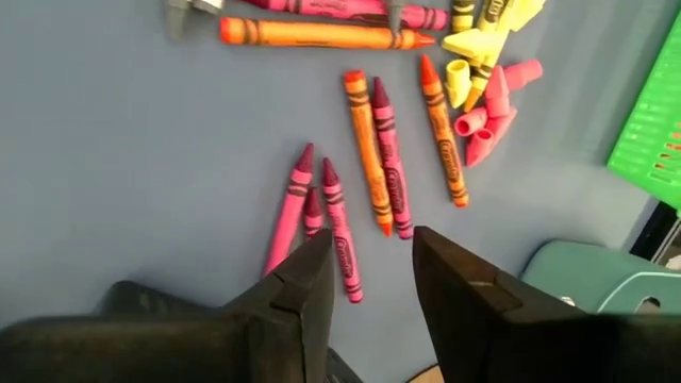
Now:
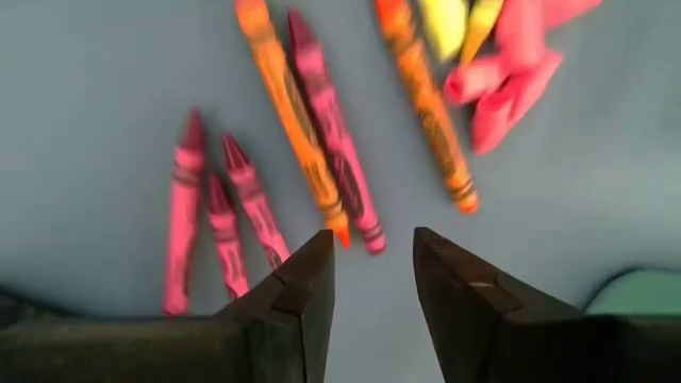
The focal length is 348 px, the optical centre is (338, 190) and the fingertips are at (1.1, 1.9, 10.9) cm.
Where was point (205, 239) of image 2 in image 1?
[299, 235]
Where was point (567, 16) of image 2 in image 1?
[522, 85]
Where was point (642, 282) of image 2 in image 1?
[560, 248]
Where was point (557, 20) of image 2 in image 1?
[517, 88]
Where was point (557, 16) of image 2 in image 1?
[517, 85]
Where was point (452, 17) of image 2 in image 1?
[464, 85]
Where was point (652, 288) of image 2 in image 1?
[567, 250]
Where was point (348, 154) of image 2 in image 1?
[400, 171]
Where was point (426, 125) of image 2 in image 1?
[443, 150]
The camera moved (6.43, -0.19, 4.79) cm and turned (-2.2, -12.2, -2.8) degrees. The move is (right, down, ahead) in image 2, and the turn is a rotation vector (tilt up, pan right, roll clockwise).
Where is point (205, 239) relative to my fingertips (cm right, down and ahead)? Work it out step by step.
Same point in image 1: (299, 235)
Lens distortion: small
Corrected for the turn = (299, 235) rotated by (2.2, 12.2, 2.8) degrees = (372, 221)
Parallax in x = 372 - 205 = 167 px
Pixels from centre = 372 - 338 = 34 px
Depth = (focal length · move right - pixels from centre · move ahead) / parallax = (348 · 6.43 - 34 · 4.79) / 167 = (2237.64 - 162.86) / 167 = 2074.78 / 167 = 12.4 cm
Right of the camera = (x - centre x) · depth / focal length = (205 - 338) · 12.4 / 348 = -4.7 cm
Down from the camera = (y - centre y) · depth / focal length = (239 - 190) · 12.4 / 348 = 1.7 cm
Offset = (right, down, depth) - fingertips = (-4.7, 1.7, 12.4) - (1.1, 1.9, 10.9) = (-5.8, -0.2, 1.5) cm
Between the fingers? no
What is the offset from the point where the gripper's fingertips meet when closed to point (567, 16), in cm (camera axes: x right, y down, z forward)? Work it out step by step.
Same point in image 1: (522, 85)
Lens distortion: small
Corrected for the turn = (522, 85) rotated by (2.2, 12.2, 2.8) degrees = (641, 65)
Parallax in x = 641 - 567 = 74 px
Pixels from centre = 641 - 338 = 303 px
Depth = (focal length · move right - pixels from centre · move ahead) / parallax = (348 · 6.43 - 303 · 4.79) / 74 = (2237.64 - 1451.37) / 74 = 786.27 / 74 = 10.6 cm
Right of the camera ≈ 7.1 cm
Down from the camera ≈ -5.3 cm
Offset = (right, down, depth) - fingertips = (7.1, -5.3, 10.6) - (1.1, 1.9, 10.9) = (6.0, -7.2, -0.3) cm
Between the fingers? no
